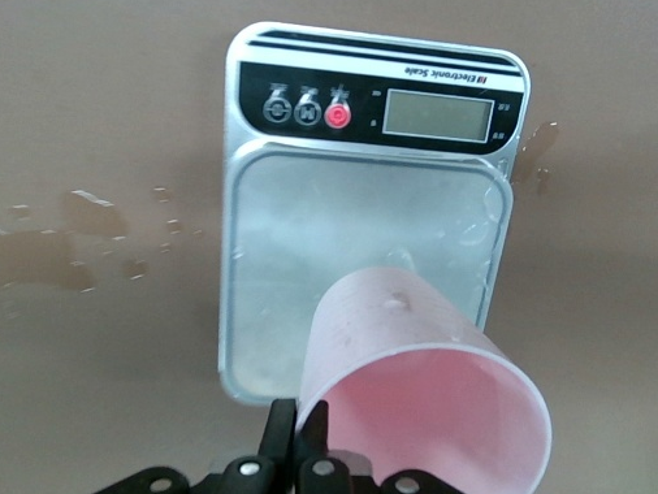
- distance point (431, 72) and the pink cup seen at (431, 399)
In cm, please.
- about 14.9cm
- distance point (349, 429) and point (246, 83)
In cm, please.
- about 15.9cm
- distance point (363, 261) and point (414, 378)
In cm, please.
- about 6.8cm
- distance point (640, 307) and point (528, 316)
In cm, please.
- about 7.7cm
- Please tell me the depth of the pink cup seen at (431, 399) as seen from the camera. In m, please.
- about 0.210m
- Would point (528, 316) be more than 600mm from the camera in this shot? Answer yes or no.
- no
